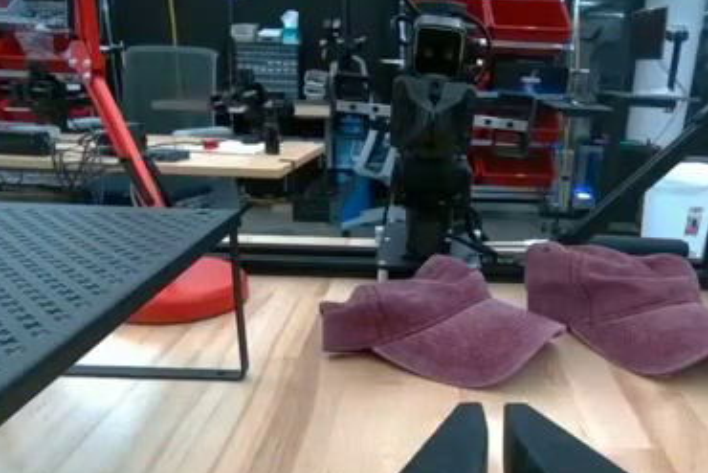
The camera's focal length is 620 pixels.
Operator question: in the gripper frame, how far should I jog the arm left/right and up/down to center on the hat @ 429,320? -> 0.022 meters to the left and 0.121 meters down
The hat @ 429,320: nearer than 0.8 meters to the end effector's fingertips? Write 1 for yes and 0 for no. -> 1
